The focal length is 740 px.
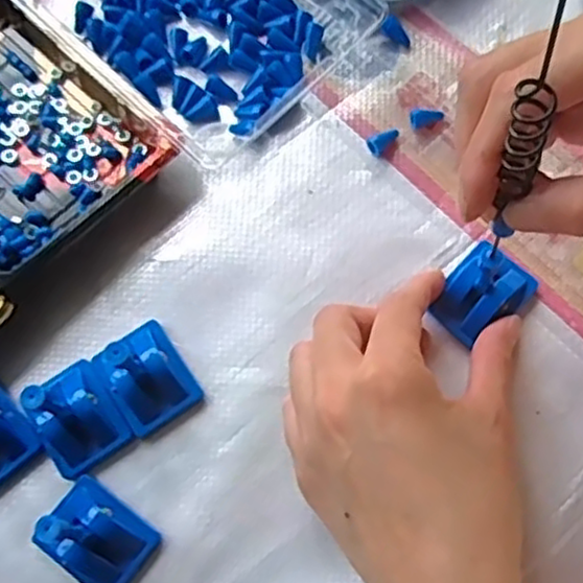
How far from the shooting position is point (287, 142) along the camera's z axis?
37.7cm

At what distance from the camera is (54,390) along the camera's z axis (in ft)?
1.122

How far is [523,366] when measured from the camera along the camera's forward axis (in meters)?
0.321

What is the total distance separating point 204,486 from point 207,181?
0.146m

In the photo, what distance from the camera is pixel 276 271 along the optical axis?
0.351 metres

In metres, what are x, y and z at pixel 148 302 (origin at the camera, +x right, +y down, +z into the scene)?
(-0.065, 0.006, 0.358)

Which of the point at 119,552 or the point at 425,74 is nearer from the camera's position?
the point at 119,552

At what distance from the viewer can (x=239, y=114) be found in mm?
384

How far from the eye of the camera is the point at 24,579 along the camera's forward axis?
0.323m

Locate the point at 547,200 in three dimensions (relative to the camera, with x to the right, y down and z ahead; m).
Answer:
(0.084, -0.030, 0.236)

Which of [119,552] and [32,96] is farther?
[32,96]

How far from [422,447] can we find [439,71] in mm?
209

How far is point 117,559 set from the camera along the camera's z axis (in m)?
0.309

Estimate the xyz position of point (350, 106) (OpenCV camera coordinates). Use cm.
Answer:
(3.1, -9.3, 37.9)

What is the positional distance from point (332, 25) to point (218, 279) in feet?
0.487

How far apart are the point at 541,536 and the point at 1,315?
252 mm

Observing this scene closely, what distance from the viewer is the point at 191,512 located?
32.0 cm

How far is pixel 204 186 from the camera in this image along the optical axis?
374mm

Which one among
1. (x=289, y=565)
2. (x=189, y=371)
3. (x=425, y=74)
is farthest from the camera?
(x=425, y=74)

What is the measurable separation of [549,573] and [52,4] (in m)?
0.385

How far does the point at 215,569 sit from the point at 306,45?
257 mm

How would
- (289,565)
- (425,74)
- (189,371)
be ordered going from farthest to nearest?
1. (425,74)
2. (189,371)
3. (289,565)

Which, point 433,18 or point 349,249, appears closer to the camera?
point 349,249
